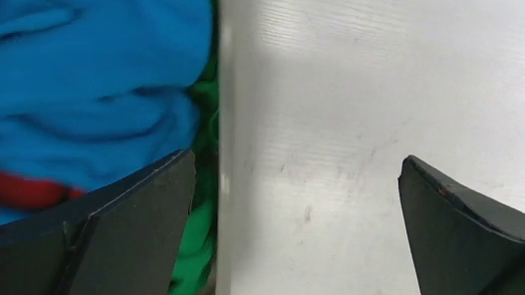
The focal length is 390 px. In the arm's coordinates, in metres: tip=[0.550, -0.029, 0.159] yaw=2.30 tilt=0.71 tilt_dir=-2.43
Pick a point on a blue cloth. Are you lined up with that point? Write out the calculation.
Blue cloth: at (102, 20)
Going straight down, the gripper lands at: (301, 108)
Gap right in the picture ≈ -0.097 m
Gap up in the picture ≈ 0.055 m
Picture right, in the arm's axes = (cos(yaw), sin(yaw)) = (cos(2.30), sin(2.30)) = (-0.666, 0.746)
Picture up, in the arm's axes = (-sin(yaw), cos(yaw)) = (-0.746, -0.666)
Move = gap right × picture right + gap up × picture up = -0.097 × (-0.666, 0.746) + 0.055 × (-0.746, -0.666) = (0.024, -0.109) m
New position = tip + move = (0.550, -0.029) + (0.024, -0.109) = (0.574, -0.138) m
Distance to move = √(0.024² + (-0.109)²) = 0.112 m
Lined up (within 0.02 m)? 0.112 ≥ 0.02, so no
